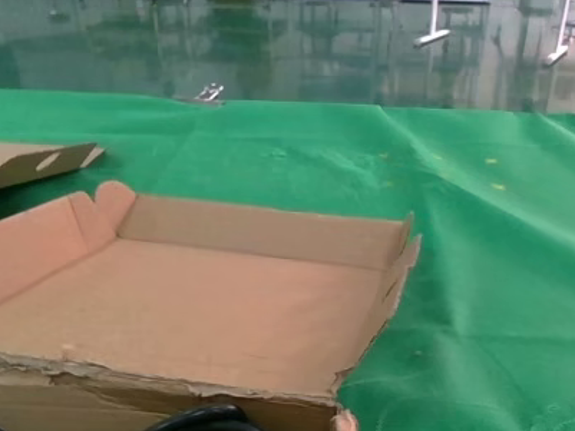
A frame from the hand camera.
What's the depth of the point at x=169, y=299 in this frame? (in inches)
14.6in
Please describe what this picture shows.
The picture shows an open, shallow cardboard box with worn edges on a green covering, with part of another cardboard piece at the left, a black object at the bottom edge, and a shiny, reflective floor in the background.
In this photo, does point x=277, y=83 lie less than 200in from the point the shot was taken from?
Yes
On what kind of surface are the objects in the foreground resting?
They are resting on a green sheet-like covering with some creases in it.
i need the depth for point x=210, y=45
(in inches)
146.1in
